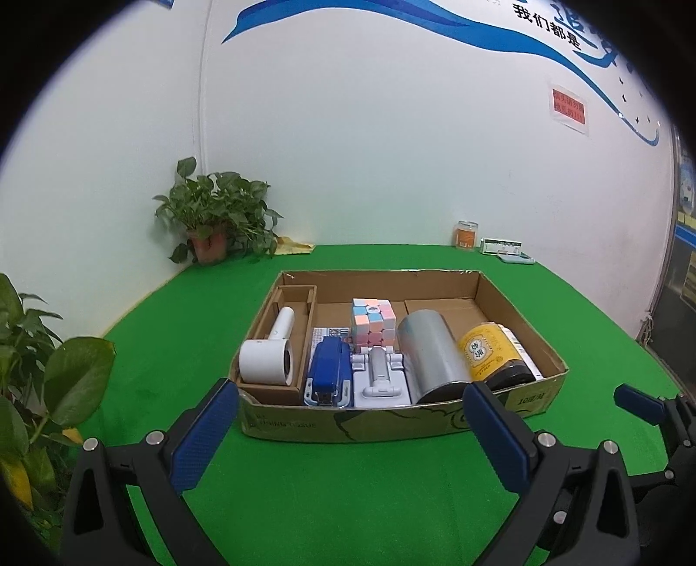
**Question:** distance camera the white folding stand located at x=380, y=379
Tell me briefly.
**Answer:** Estimated at 31.8 centimeters.

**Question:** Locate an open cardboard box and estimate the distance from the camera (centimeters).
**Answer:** x=348, y=419, 26.5 centimeters

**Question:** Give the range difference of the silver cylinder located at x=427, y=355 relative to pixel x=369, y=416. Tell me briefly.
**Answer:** Something like 5.0 centimeters.

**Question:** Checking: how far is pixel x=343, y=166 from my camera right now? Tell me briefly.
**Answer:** It's about 89.1 centimeters away.

